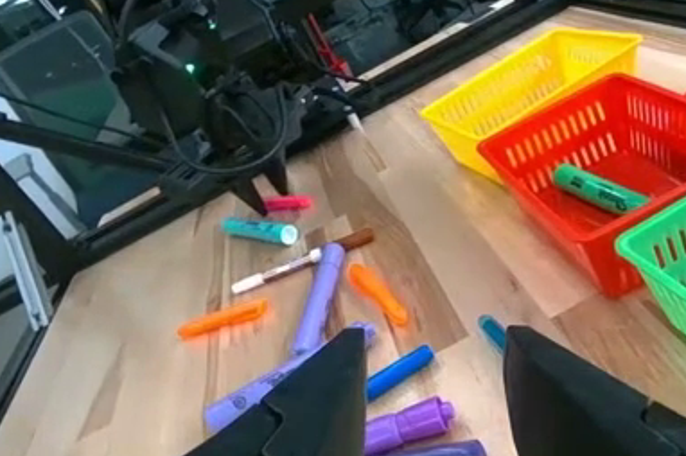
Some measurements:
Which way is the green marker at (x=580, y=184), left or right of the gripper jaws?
Right.
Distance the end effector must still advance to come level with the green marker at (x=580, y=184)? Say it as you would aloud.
Twenty-eight centimetres.
